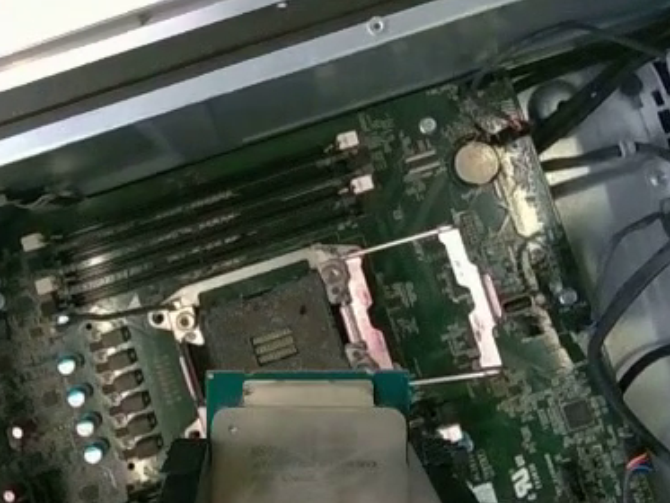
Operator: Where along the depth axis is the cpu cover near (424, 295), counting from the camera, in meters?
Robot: The cpu cover near (424, 295) sits about 0.334 m away.
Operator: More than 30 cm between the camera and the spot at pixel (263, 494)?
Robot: No.
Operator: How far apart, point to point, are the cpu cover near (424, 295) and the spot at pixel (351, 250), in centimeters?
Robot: Approximately 4.0 cm.
